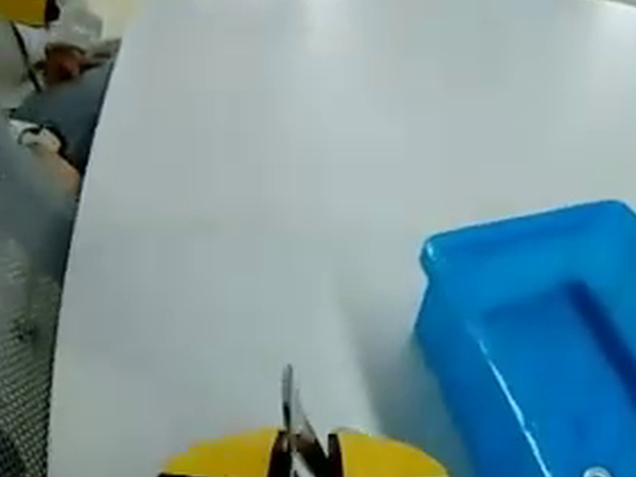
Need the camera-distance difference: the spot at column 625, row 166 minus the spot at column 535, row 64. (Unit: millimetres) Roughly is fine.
-122 mm
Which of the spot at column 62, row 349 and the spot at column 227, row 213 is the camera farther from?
the spot at column 227, row 213
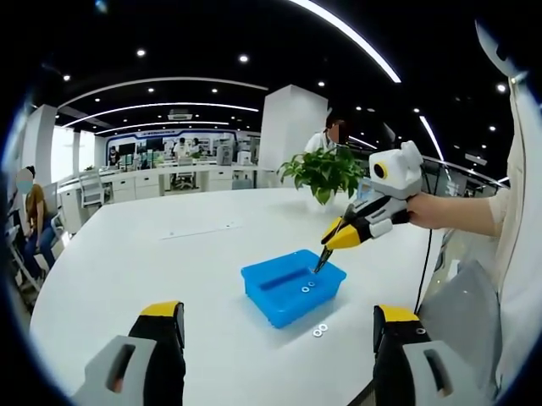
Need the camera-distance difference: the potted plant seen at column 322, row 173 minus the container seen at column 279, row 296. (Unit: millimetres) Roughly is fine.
371 mm
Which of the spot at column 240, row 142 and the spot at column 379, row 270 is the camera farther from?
the spot at column 240, row 142
